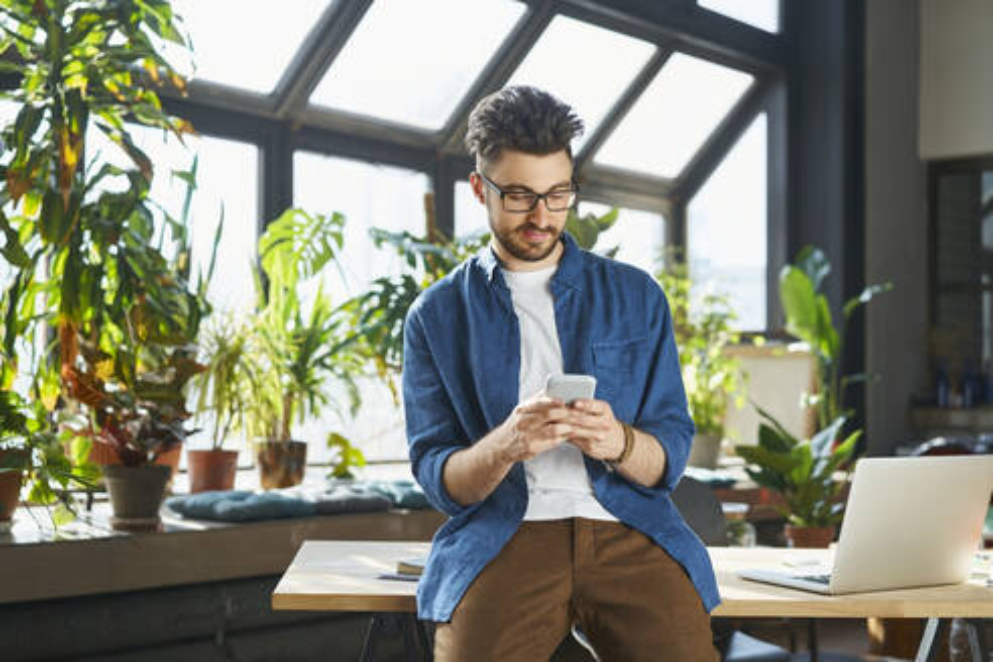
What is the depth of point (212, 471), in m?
3.697
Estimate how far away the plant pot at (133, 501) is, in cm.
317.8
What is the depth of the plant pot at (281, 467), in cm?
388.5
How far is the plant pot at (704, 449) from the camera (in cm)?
506.6
